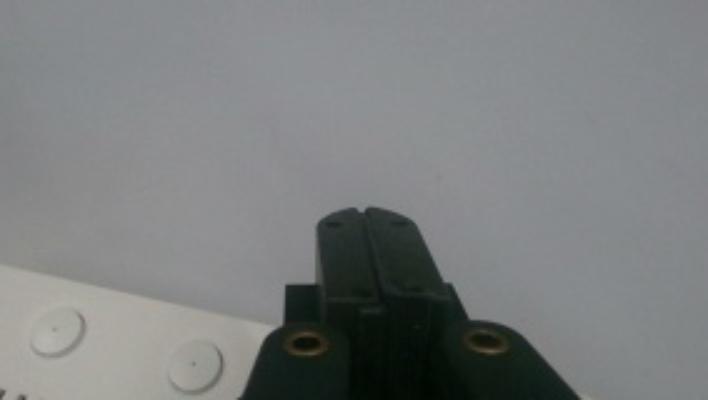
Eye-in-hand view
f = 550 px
In the actual world, the point at 86,271 is how far from the point at 379,341? Report lengths in meters. Digits only.
Answer:
0.159
Order the point at 333,111 and the point at 283,6 by distance to the camera: which is closest?
Answer:
point at 333,111
Can you tell how much farther the camera is from the point at 86,271 than from the point at 549,388? Report lengths in meters. Digits only.
Answer:
0.132
Depth check: which is nearer the camera, the point at 534,171 or the point at 379,341?
Answer:
point at 379,341
